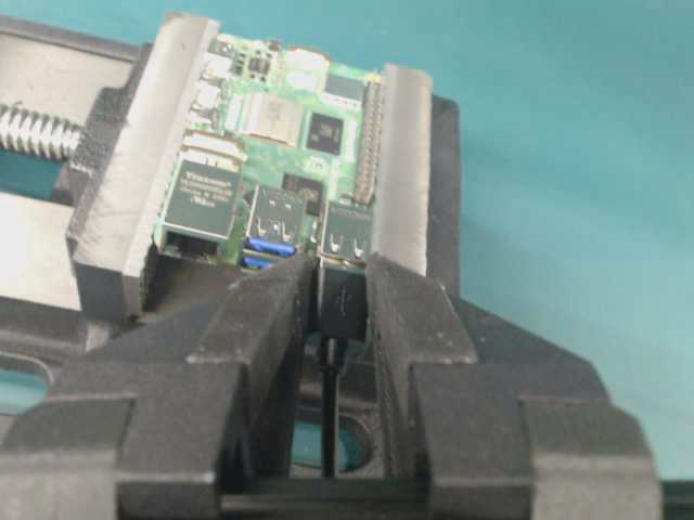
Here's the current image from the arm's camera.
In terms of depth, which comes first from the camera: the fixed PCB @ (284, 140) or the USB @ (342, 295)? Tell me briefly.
The USB, by the look of it.
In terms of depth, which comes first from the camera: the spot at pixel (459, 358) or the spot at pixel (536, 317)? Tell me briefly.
The spot at pixel (459, 358), by the look of it.
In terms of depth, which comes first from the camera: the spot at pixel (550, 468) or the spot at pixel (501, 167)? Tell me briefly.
The spot at pixel (550, 468), by the look of it.
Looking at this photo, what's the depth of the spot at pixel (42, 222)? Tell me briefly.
Looks like 196 millimeters.
